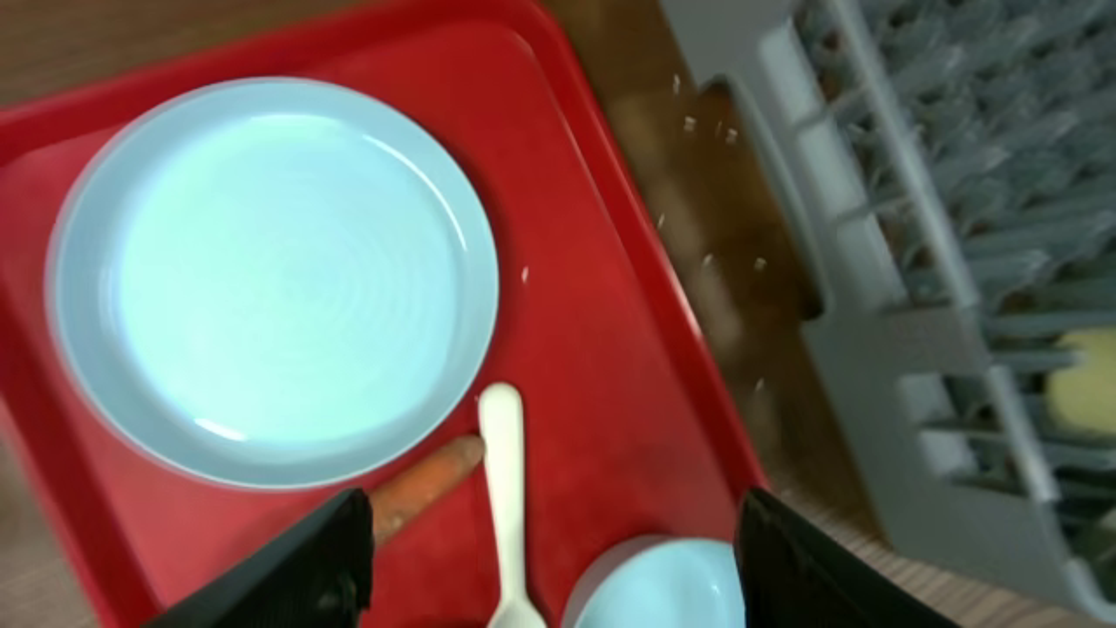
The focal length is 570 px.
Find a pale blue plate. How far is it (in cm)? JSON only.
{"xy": [269, 278], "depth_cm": 26.5}
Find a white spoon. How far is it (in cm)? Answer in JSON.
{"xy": [504, 508], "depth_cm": 27.9}
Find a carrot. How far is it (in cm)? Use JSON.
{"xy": [428, 485], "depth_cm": 26.2}
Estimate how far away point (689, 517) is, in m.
0.312
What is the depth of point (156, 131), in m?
0.245
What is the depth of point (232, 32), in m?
0.274
